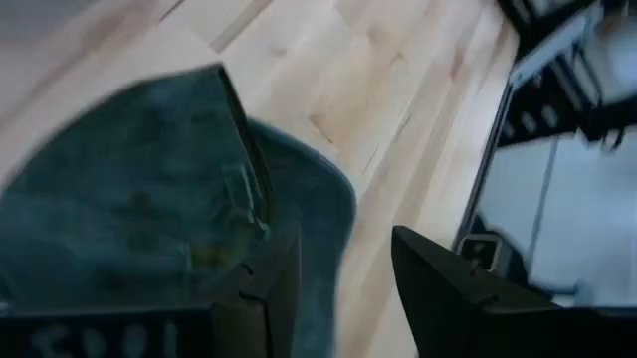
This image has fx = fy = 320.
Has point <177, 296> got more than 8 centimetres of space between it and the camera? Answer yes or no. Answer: Yes.
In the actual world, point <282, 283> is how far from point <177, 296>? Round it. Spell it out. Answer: Sixteen centimetres.
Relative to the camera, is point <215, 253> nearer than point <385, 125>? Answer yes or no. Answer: Yes.
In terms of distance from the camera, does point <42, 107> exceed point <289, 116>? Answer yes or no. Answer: No.
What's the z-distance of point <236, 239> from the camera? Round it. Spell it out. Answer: Twenty-three centimetres.
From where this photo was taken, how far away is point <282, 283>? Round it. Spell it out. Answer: Seven centimetres.
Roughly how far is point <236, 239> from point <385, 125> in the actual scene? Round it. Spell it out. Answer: Nineteen centimetres.
